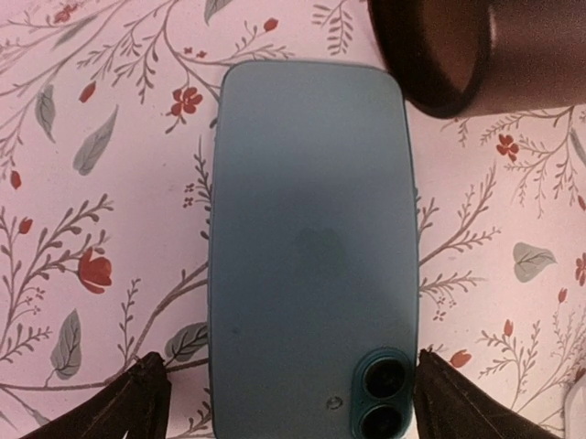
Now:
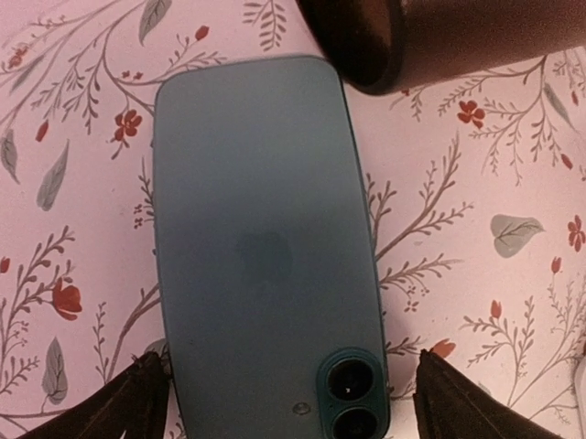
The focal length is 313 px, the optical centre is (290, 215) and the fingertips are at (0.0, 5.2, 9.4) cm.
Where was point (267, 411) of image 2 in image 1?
[299, 401]
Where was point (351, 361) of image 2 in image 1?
[388, 361]
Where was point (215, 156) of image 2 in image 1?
[279, 148]
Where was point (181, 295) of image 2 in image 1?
[231, 280]
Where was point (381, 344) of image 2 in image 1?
[414, 347]
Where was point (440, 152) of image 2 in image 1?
[479, 178]
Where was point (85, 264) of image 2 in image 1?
[122, 237]
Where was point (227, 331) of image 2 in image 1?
[273, 320]
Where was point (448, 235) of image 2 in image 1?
[477, 255]
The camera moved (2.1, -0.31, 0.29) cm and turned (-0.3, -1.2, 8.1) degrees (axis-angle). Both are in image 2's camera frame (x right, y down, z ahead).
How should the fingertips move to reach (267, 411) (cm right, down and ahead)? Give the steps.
In image 1: (299, 401)
Lens distortion: too large to triangulate
Depth: about 9.1 cm
Right of the camera: about -0.8 cm
Down from the camera: about 6.6 cm
From the fingertips = (right, down, depth) - fingertips = (-0.8, 6.6, 9.1) - (0.0, 5.2, 9.4) = (-0.8, 1.4, -0.3) cm
If I closed now, would that point be between the fingertips? maybe
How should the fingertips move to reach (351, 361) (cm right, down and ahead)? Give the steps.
In image 1: (388, 361)
Lens distortion: too large to triangulate
Depth: about 9.2 cm
Right of the camera: about 2.0 cm
Down from the camera: about 4.7 cm
From the fingertips = (right, down, depth) - fingertips = (2.0, 4.7, 9.2) - (0.0, 5.2, 9.4) = (2.0, -0.5, -0.2) cm
If I closed now, would that point be between the fingertips? yes
